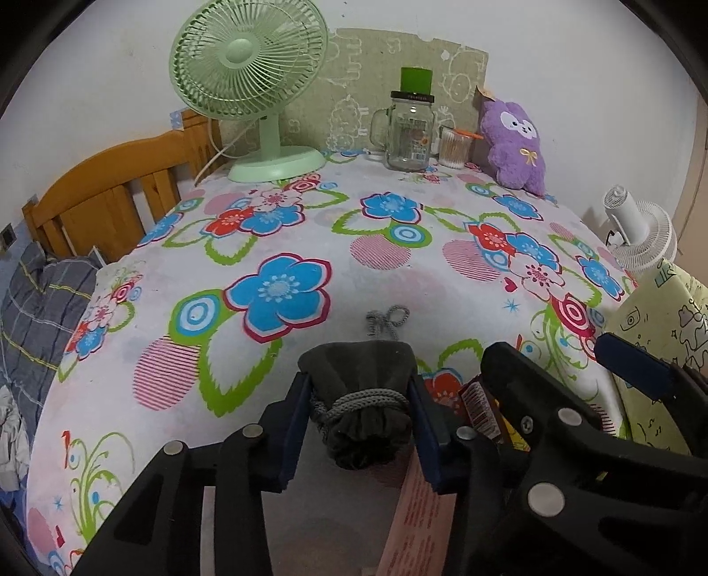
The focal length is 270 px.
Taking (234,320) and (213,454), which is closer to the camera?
(213,454)

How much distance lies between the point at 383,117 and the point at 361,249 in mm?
406

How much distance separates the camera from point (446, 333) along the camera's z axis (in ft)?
0.586

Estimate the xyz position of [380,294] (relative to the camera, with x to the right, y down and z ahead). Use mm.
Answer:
(18, -11, 203)

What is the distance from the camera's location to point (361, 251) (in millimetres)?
240

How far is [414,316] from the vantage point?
18.8 centimetres

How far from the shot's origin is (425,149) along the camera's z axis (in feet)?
1.270

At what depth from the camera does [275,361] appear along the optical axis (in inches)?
6.29

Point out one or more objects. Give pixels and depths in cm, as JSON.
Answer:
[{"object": "grey drawstring pouch", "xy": [361, 399], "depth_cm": 9.7}]

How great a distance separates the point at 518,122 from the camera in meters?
0.374

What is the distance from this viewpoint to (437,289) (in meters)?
0.209

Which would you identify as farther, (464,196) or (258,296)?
(464,196)

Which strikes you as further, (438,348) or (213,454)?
(438,348)

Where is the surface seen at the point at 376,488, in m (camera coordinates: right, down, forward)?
(0.010, 0.086, 0.110)

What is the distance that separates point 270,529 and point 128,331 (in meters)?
0.186

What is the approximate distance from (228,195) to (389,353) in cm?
35.6

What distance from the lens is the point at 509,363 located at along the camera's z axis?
0.081 m

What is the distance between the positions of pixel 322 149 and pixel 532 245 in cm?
45.7
